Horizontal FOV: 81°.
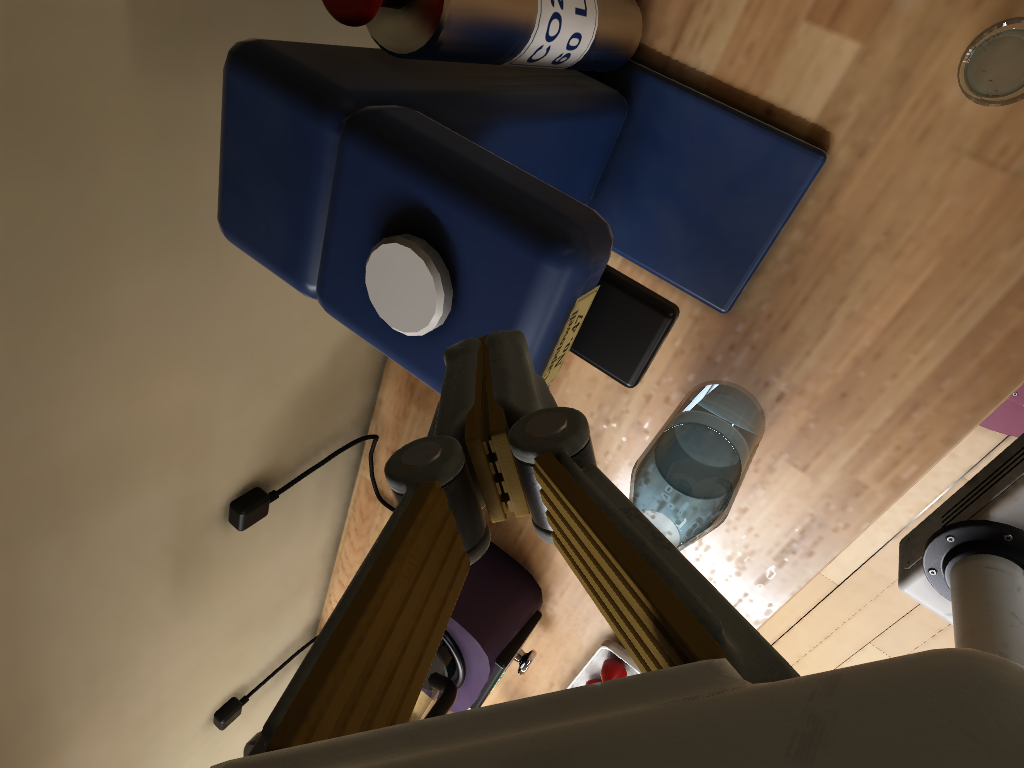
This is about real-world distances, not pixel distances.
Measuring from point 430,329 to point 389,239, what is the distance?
37 mm

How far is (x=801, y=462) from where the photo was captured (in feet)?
1.74

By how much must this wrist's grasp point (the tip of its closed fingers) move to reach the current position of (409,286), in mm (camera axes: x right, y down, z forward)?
(-34, -40, 59)

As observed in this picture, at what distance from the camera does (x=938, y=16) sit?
37.6 centimetres

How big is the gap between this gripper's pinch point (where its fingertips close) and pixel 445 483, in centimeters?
5.5

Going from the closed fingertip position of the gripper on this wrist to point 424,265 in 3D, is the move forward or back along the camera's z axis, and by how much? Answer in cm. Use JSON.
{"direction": "forward", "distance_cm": 5.1}

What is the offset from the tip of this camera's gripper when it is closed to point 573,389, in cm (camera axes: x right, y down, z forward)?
(6.9, 0.3, 45.3)

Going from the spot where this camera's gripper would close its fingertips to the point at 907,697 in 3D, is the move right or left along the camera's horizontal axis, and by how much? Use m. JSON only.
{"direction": "right", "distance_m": 0.034}

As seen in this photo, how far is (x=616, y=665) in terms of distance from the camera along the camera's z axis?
723 mm

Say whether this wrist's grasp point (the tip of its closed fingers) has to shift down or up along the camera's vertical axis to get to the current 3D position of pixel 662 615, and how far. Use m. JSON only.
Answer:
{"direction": "down", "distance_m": 0.027}

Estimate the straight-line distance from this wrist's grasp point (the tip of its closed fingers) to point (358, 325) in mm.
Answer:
120

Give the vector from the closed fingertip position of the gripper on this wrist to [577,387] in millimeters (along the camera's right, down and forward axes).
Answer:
(73, 1, 449)

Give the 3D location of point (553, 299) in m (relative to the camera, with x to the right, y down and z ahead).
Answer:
(0.015, -0.030, 0.217)

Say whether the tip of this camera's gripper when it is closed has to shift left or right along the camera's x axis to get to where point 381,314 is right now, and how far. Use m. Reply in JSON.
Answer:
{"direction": "left", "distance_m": 0.048}

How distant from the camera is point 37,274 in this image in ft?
1.14

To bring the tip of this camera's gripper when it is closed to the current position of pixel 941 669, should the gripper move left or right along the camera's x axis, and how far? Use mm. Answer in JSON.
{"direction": "right", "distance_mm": 38}

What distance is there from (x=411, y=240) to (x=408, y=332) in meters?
0.04

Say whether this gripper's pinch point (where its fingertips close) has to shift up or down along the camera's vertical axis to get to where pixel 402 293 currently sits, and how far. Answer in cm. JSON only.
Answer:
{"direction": "up", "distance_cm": 3.8}

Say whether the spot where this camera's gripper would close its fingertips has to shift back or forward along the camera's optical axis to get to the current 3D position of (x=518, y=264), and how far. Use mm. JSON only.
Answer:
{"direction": "forward", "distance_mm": 41}

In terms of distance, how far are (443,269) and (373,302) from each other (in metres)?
0.04
